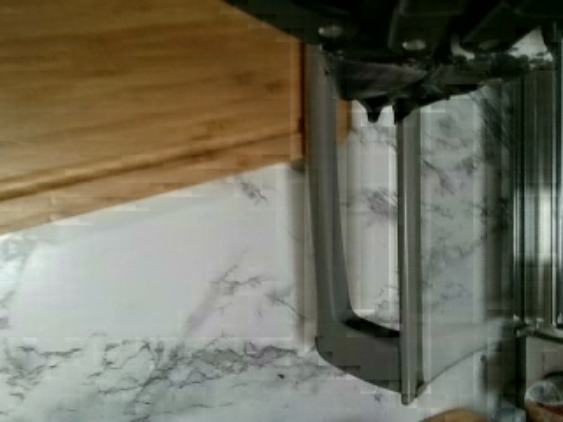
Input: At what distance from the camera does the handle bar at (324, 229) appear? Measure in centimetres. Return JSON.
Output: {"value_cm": 30.7}
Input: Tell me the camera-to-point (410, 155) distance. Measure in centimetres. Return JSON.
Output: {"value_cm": 27.7}
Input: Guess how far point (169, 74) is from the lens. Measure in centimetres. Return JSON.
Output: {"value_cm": 27.8}
